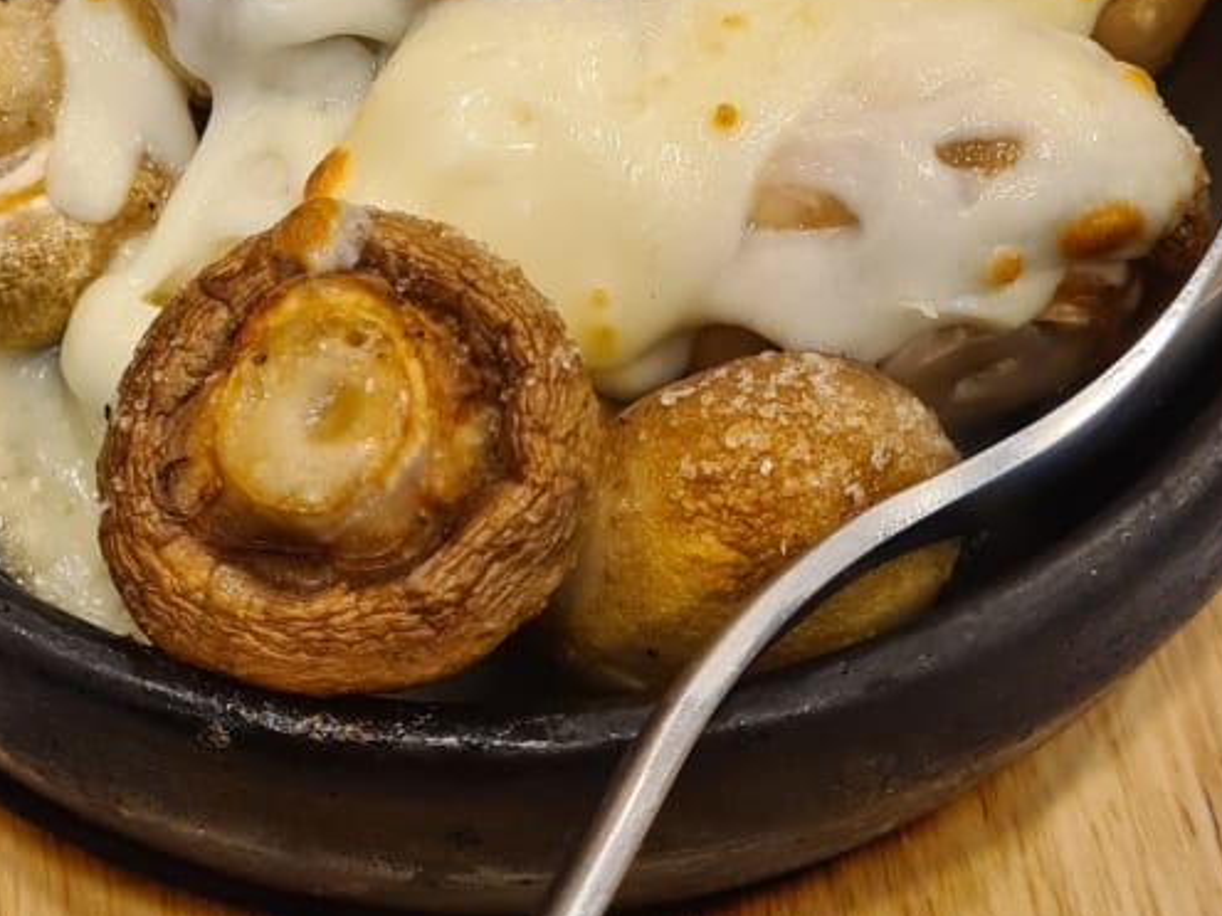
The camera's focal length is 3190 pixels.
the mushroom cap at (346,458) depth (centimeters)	26.2
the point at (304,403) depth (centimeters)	26.4
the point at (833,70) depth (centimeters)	29.0
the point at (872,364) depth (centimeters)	29.2
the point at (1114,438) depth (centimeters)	30.0
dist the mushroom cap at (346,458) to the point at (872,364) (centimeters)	5.6
